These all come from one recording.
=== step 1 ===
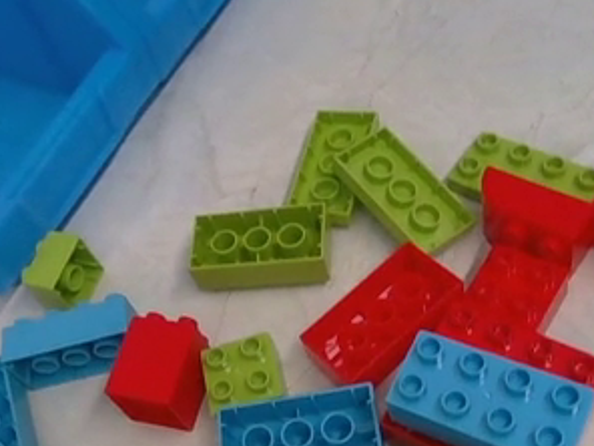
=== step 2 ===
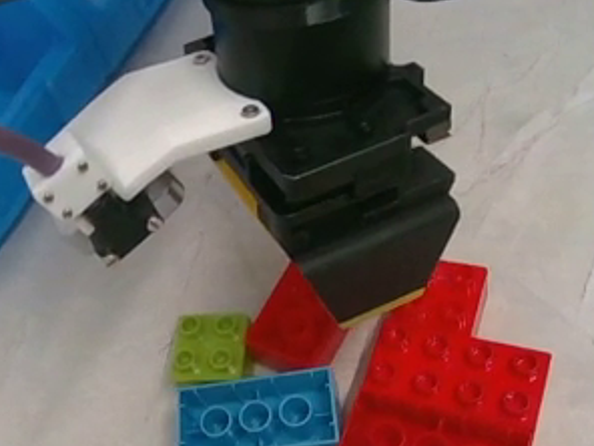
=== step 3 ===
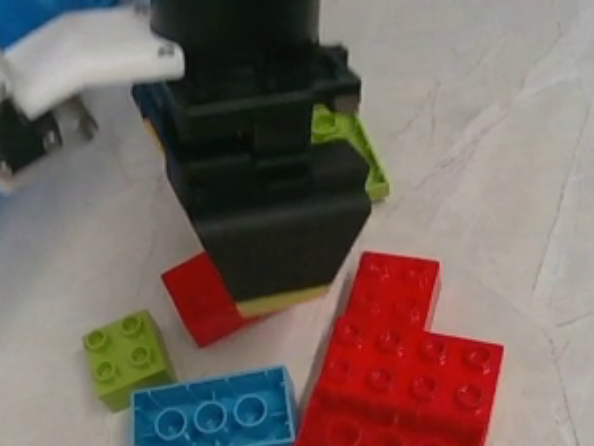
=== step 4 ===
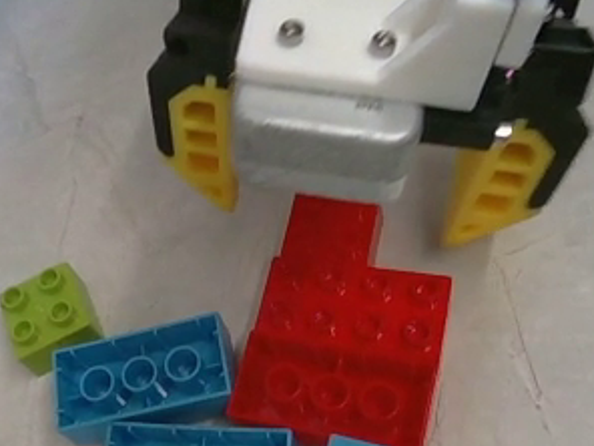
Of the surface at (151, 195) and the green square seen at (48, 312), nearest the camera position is the green square seen at (48, 312).
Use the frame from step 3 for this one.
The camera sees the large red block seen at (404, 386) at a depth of 29 centimetres.
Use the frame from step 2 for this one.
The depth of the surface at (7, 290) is 39 centimetres.
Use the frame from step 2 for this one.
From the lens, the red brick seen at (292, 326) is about 32 centimetres away.
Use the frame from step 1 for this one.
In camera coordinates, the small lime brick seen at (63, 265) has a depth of 37 centimetres.
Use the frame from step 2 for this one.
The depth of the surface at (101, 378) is 35 centimetres.
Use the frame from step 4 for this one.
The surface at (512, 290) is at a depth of 29 centimetres.
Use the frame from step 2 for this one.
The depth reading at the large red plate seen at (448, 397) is 29 centimetres.
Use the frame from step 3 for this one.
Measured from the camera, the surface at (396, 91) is 40 centimetres away.
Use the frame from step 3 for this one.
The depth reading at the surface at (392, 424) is 29 centimetres.
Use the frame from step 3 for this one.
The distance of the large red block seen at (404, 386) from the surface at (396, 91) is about 17 centimetres.
